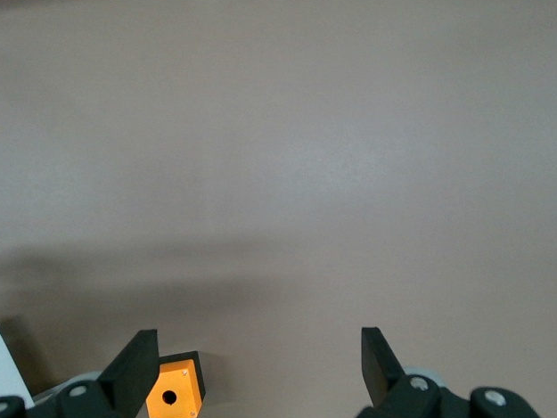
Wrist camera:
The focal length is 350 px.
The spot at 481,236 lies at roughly 565 millimetres from the camera.
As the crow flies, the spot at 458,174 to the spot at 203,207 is 423 millimetres.
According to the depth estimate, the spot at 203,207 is 568 millimetres from the camera.
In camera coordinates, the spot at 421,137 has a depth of 559 millimetres.
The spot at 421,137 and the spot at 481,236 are 193 millimetres apart.
